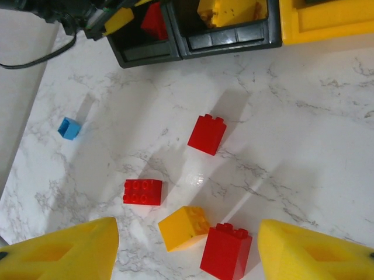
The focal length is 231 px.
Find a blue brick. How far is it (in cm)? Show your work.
Position in the image: (69, 128)
Edge pixels: (64, 138), (73, 119)
Size in pixels = sqrt((73 - 64)^2 + (138 - 119)^2) = 21 px
Actual size: about 3.9 cm
Distance = focal length * actual size / size in pixels = 231 * 3.9 / 21 = 42.9 cm
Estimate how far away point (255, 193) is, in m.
0.229
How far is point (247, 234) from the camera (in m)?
0.216
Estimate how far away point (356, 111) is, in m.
0.199
